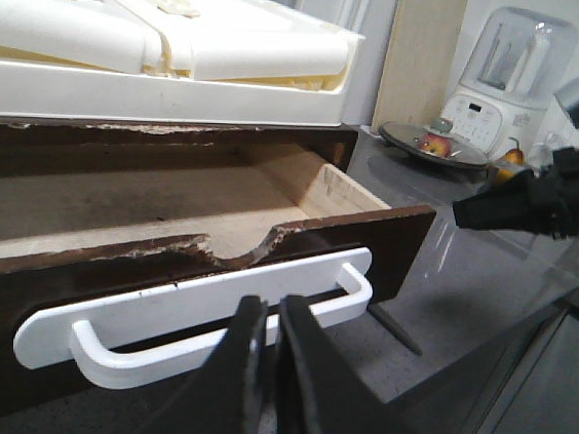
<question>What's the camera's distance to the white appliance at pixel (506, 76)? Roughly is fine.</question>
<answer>43 inches</answer>
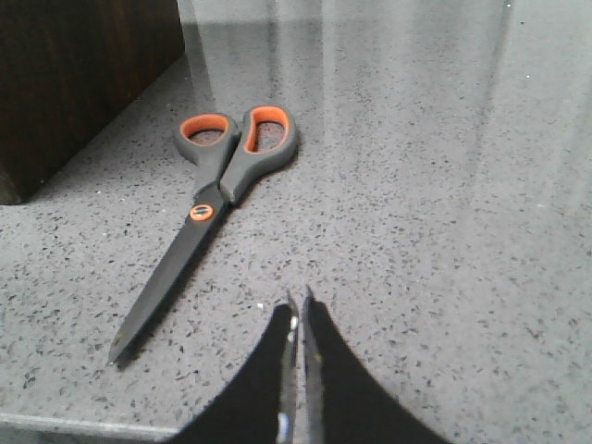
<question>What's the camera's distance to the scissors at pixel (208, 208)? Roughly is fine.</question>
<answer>9 inches</answer>
